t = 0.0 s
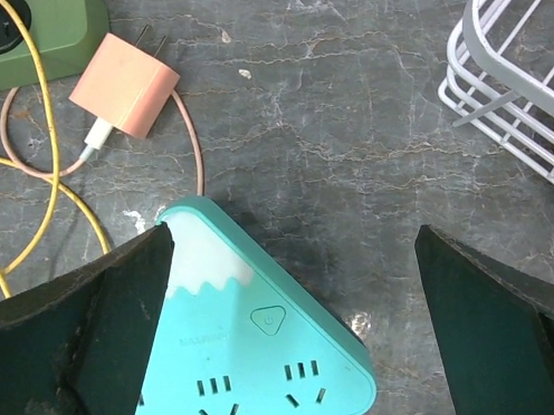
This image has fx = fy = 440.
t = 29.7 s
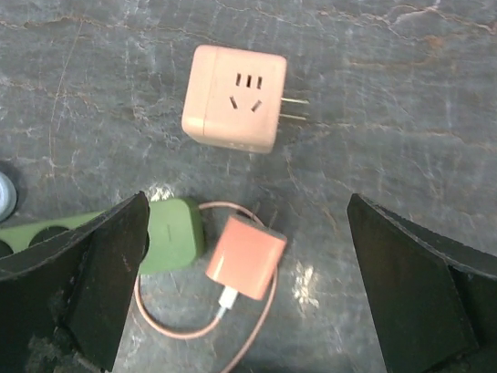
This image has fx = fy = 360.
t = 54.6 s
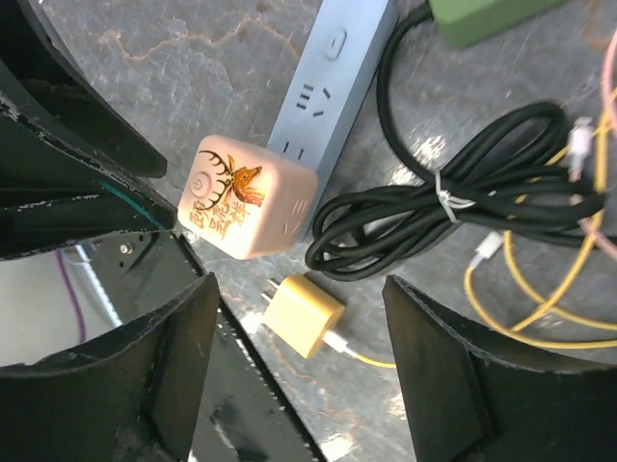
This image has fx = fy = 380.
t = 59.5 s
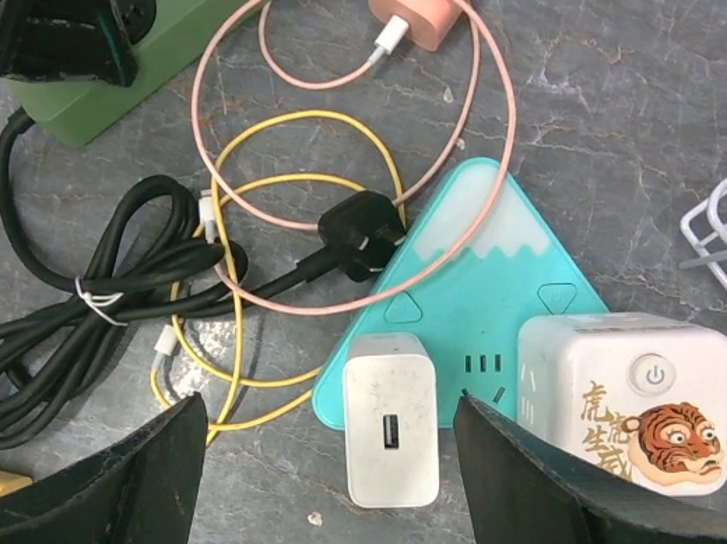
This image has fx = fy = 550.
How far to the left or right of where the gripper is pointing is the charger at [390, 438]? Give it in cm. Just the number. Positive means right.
2.0

